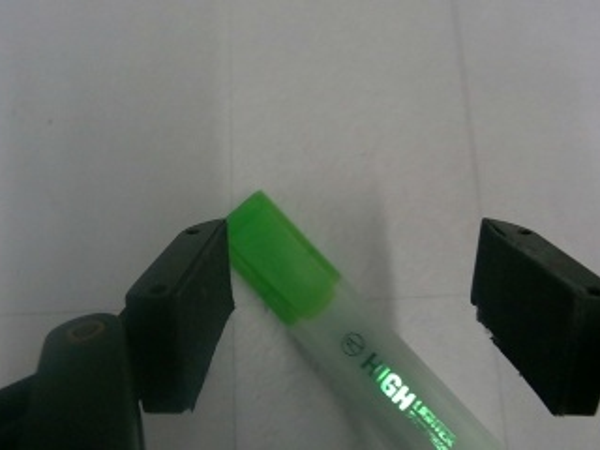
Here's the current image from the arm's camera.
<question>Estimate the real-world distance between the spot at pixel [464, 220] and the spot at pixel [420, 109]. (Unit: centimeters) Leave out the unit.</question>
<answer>4.6</answer>
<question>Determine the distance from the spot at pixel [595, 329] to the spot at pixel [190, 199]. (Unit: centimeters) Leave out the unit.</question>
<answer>12.0</answer>
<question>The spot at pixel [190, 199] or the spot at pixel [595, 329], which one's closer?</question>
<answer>spot at pixel [595, 329]</answer>
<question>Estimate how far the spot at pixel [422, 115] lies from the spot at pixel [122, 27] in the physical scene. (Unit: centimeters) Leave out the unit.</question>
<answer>11.6</answer>
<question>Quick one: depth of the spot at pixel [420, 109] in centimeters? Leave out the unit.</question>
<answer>15.5</answer>
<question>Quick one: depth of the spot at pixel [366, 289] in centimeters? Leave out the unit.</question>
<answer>14.4</answer>
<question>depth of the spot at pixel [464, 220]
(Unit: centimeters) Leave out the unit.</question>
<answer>15.0</answer>
